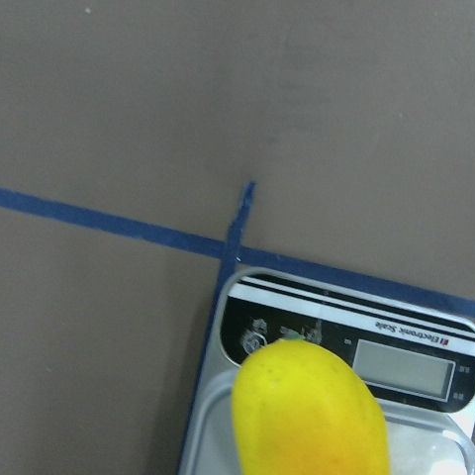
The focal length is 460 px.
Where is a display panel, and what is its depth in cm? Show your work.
Pixel: (401, 369)
Opposite edges: (355, 359), (450, 381)
Size in pixels = sqrt((450 - 355)^2 + (381 - 359)^2) = 98 px
Real size ≈ 5.1 cm
Depth = focal length * real size / size in pixels = 460 * 5.1 / 98 = 23.9 cm
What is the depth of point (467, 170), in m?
0.260
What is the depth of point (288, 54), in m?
0.252
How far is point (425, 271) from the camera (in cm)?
25.9
